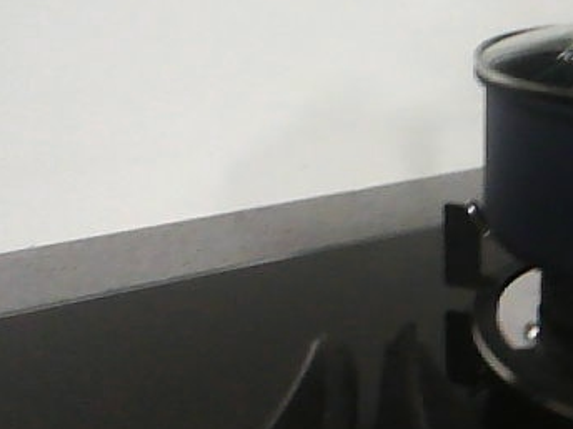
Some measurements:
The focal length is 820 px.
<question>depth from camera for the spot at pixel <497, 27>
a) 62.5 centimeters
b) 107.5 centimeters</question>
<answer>a</answer>
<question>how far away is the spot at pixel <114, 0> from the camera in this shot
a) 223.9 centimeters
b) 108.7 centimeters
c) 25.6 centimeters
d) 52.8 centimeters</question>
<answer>d</answer>
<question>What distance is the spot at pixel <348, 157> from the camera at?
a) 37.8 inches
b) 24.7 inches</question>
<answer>b</answer>
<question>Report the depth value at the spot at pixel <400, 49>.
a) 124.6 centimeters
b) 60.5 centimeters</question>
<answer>b</answer>
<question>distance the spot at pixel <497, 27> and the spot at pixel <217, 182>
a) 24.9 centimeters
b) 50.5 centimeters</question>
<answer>a</answer>
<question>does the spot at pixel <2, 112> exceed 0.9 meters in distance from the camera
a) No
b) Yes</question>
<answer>a</answer>
